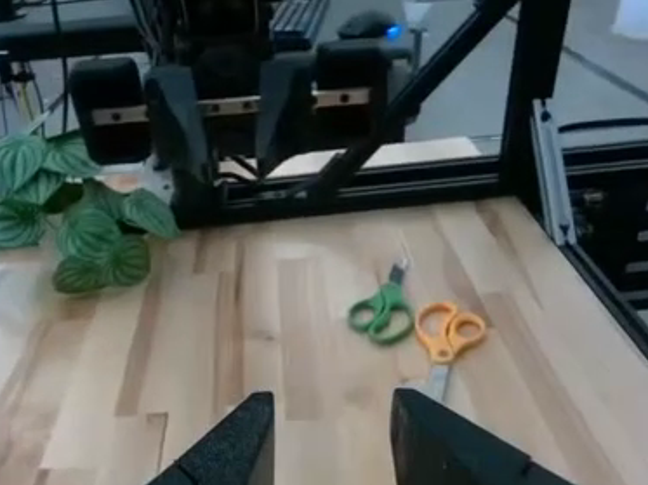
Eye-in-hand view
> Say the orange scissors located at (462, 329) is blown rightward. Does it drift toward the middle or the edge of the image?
The edge
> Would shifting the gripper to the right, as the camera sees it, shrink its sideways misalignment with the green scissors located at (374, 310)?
Yes
